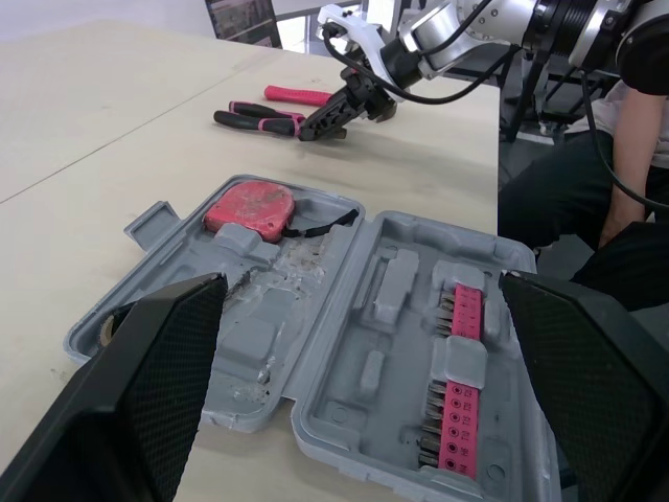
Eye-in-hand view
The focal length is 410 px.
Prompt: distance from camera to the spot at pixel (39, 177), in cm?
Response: 35.8 centimetres

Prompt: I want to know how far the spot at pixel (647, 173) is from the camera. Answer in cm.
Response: 89.9 centimetres

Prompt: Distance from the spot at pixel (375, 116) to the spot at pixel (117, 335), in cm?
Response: 40.5 centimetres

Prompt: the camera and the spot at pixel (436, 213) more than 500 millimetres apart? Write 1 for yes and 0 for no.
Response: 0

